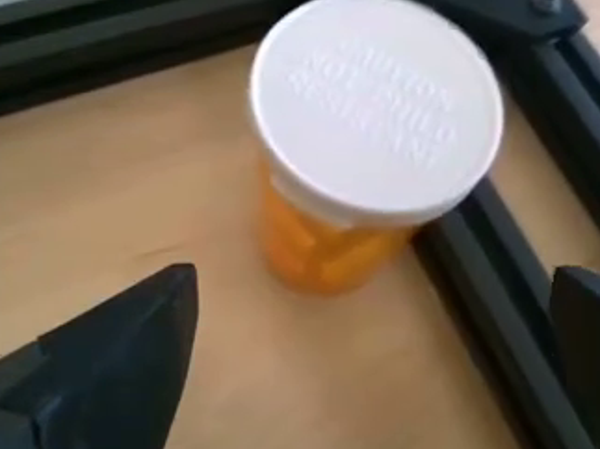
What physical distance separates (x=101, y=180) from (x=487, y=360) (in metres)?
0.111

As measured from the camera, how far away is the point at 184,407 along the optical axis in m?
0.144

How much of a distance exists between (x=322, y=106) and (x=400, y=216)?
2.3 centimetres

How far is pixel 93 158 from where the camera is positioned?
16.4 cm

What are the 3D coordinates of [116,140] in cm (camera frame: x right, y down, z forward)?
(-5.1, -2.4, 16.7)

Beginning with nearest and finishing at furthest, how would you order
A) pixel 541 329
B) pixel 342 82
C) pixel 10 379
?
pixel 10 379
pixel 342 82
pixel 541 329

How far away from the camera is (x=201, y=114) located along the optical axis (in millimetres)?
173

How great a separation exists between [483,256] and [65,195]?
108mm

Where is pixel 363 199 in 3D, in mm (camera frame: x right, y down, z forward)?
(10, -4, 96)

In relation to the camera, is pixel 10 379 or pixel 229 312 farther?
pixel 229 312

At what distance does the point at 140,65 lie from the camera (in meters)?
0.170

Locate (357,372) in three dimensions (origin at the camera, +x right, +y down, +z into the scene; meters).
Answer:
(0.015, 0.036, 0.151)

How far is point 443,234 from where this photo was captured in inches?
5.84

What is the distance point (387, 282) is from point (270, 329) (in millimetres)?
33

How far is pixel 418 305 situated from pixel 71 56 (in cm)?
11.2

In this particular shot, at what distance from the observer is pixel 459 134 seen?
10.2 centimetres

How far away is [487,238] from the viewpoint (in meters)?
0.149

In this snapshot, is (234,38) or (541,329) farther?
(234,38)

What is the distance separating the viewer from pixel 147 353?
83 mm

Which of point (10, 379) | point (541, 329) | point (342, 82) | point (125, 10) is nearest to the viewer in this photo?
point (10, 379)

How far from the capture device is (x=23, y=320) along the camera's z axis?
147 mm

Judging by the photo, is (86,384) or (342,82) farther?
(342,82)

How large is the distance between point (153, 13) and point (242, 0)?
0.025m
